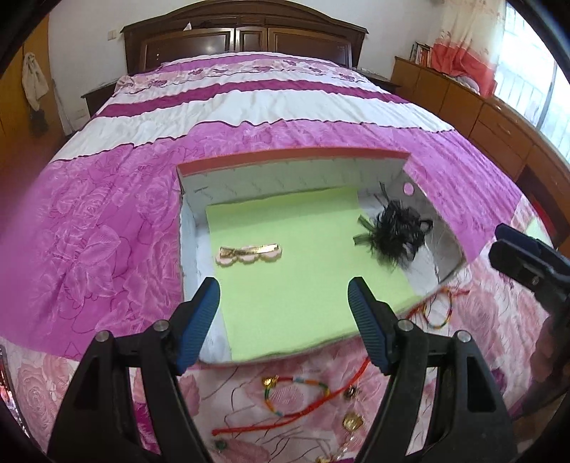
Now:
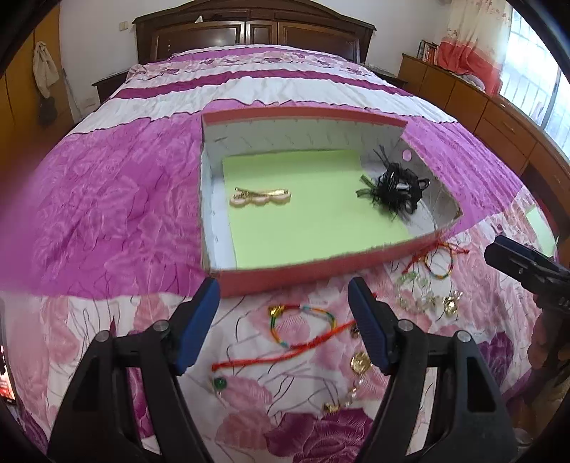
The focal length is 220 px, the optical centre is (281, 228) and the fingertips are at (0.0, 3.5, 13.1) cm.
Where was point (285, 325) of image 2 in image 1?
[279, 395]
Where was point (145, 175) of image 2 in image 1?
[125, 225]
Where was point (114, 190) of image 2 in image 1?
[95, 243]
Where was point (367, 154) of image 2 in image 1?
[366, 188]
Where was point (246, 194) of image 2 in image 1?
[233, 254]
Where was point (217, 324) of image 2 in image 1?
[214, 395]
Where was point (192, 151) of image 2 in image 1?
[175, 191]
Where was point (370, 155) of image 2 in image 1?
[369, 189]
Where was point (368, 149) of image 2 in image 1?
[367, 185]
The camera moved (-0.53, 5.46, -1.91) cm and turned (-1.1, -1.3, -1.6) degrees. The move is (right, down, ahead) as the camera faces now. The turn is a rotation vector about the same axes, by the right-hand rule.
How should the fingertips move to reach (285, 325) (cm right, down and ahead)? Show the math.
In image 1: (279, 395)
Lens distortion: too large to triangulate
Depth by eye ~ 15.9 cm
Right of the camera ~ 0.3 cm
Down from the camera ~ 7.6 cm
Offset = (right, down, depth) - fingertips = (0.3, 7.6, 15.9) - (0.0, 3.5, 13.1) = (0.3, 4.1, 2.8) cm
Between the fingers? no
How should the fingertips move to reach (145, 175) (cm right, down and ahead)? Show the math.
In image 1: (125, 225)
Lens distortion: too large to triangulate
Depth by eye ~ 23.7 cm
Right of the camera ~ -17.5 cm
Down from the camera ~ -6.8 cm
Offset = (right, down, depth) - fingertips = (-17.5, -6.8, 23.7) - (0.0, 3.5, 13.1) = (-17.5, -10.3, 10.6) cm
Between the fingers? no
